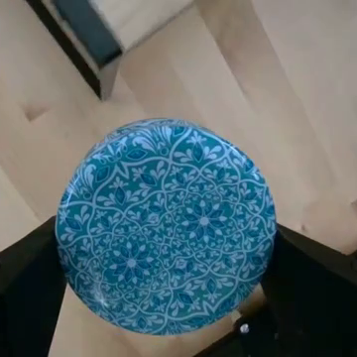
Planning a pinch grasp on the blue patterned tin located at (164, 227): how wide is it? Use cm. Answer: Around 5.7 centimeters, I'd say.
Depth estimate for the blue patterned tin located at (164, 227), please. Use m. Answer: It's roughly 0.082 meters from the lens.
